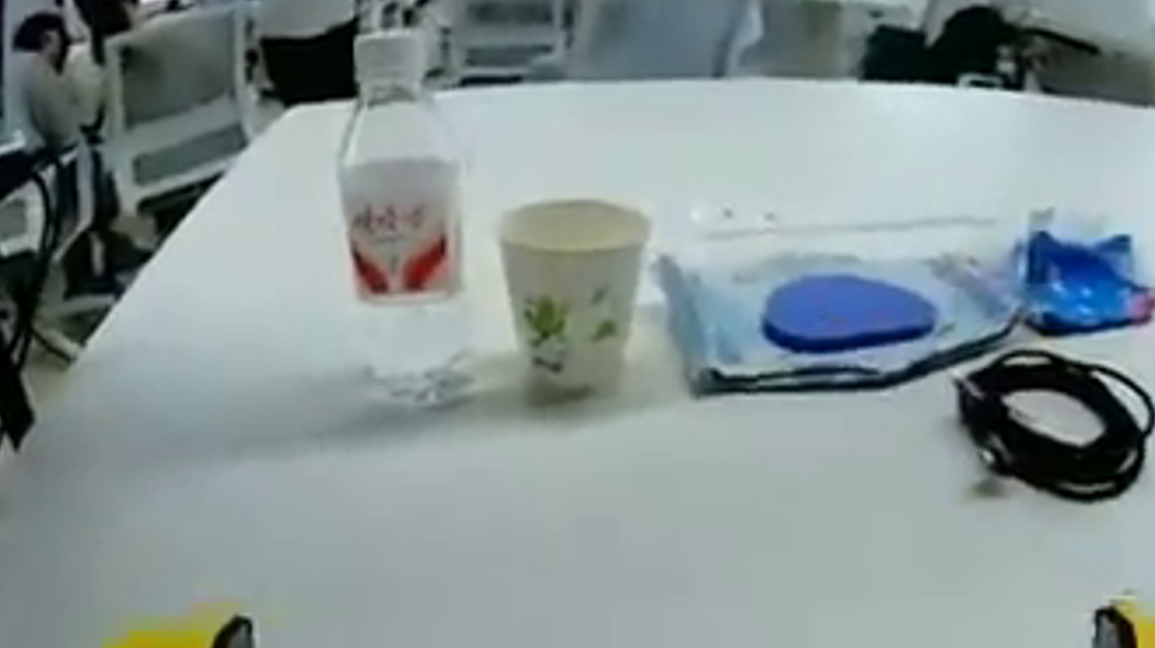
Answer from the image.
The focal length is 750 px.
> A cursor meant for the paper cup was placed on the blue disc by mistake. Which direction, as seen in this photo, corrects it: right or left?
left
> Spin the picture half a turn in its own plane. Which side of the blue disc is the paper cup on then, left or right?
right
